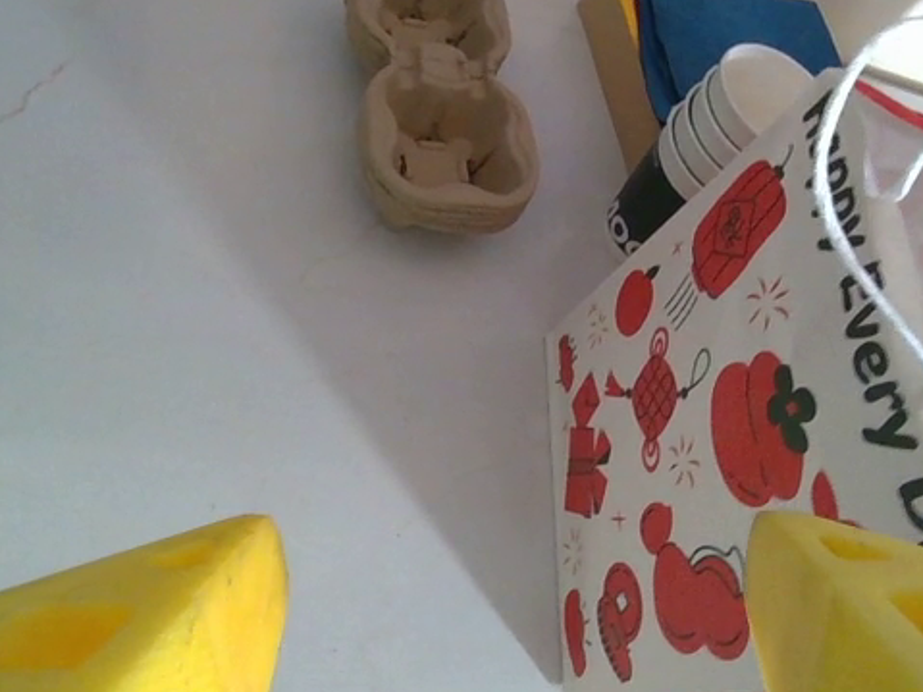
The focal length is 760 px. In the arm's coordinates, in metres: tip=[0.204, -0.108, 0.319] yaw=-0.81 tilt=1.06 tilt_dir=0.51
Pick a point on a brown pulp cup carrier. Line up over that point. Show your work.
Brown pulp cup carrier: pixel (448, 141)
Where the gripper would land: (237, 686)
Offset right in the image ≈ 0.076 m
Offset up in the image ≈ 0.314 m
Image right, in the arm's axes = (cos(yaw), sin(yaw)) = (cos(-0.81), sin(-0.81)) = (0.689, -0.724)
Image up, in the arm's axes = (-sin(yaw), cos(yaw)) = (0.724, 0.689)
Move = offset right × image right + offset up × image up = 0.076 × (0.689, -0.724) + 0.314 × (0.724, 0.689) = (0.280, 0.161) m
Target = tip + move = (0.204, -0.108) + (0.280, 0.161) = (0.484, 0.053) m
Distance to move = √(0.280² + 0.161²) = 0.323 m
Lined up to begin with (within 0.02 m)? 0.323 ≥ 0.02, so no
